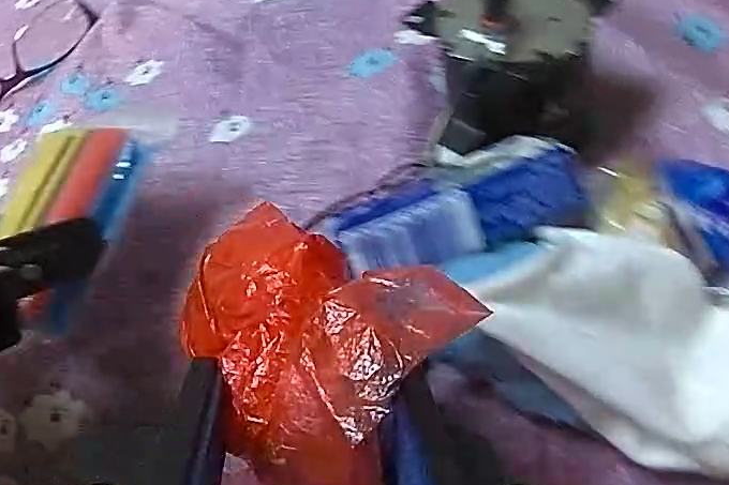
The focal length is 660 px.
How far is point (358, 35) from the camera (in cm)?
31.9
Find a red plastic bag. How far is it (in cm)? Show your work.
Position in the image: (310, 351)
Edges: (256, 474), (346, 280)
Apparent size = √((346 − 256)² + (474 − 280)²) = 214 px
Actual size ≈ 4.0 cm
Distance from the camera = focal length × actual size / apparent size = 660 × 4.0 / 214 = 12.3 cm
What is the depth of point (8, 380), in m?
0.234
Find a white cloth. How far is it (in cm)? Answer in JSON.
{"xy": [697, 384], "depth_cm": 12.8}
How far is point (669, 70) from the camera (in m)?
0.239
